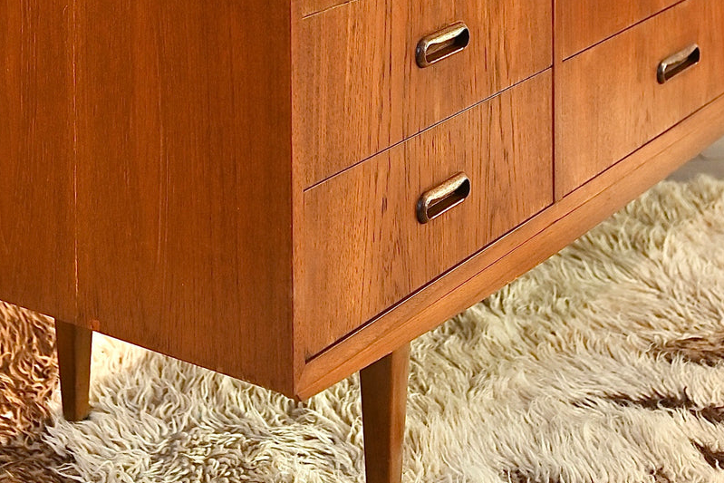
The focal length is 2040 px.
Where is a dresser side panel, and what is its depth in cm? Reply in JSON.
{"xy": [187, 88], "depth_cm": 181.2}
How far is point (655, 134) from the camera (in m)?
2.291
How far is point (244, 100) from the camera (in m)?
1.783
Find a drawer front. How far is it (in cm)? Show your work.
Position in the image: (387, 209)
Endpoints: (303, 302), (550, 110)
Apparent size = √((550 − 303)² + (302 − 110)²) = 313 px
Real size ≈ 29.4 cm
Depth = focal length × real size ÷ apparent size = 2040 × 29.4 ÷ 313 = 191.6 cm
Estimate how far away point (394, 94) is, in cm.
187.5
